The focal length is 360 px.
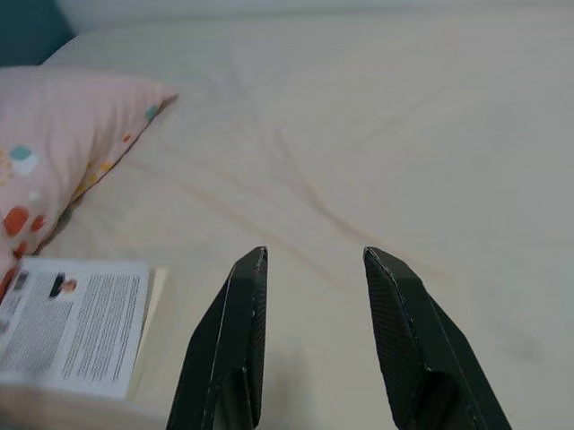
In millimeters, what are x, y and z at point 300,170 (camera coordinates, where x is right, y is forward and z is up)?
(20, 522, 56)

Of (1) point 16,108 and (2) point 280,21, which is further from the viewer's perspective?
(2) point 280,21

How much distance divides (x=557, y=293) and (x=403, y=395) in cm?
37.6

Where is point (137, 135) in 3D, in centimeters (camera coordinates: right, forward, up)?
(-25.7, 62.9, 12.8)

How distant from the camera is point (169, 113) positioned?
0.667 metres

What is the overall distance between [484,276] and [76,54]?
989mm

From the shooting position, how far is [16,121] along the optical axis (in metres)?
0.515

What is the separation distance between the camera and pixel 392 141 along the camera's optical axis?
0.535 m

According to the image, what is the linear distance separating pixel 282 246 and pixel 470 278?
20.8cm

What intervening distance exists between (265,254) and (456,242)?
36.2 centimetres

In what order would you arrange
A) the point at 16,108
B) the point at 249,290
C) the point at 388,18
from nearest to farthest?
the point at 249,290 < the point at 16,108 < the point at 388,18

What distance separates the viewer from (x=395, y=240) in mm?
426

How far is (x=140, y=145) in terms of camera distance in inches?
24.29

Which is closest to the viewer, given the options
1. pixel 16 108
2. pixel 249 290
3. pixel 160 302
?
pixel 249 290

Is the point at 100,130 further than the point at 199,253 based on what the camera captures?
Yes

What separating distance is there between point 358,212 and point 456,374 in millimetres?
399

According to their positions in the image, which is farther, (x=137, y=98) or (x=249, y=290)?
(x=137, y=98)

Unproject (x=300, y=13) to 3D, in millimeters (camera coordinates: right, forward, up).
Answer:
(31, 863, 465)

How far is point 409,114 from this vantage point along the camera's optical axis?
0.570m

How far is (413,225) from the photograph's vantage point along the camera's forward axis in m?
0.436

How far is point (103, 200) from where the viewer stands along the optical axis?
0.540 metres

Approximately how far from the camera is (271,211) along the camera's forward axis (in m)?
0.480

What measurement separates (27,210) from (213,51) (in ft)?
1.703
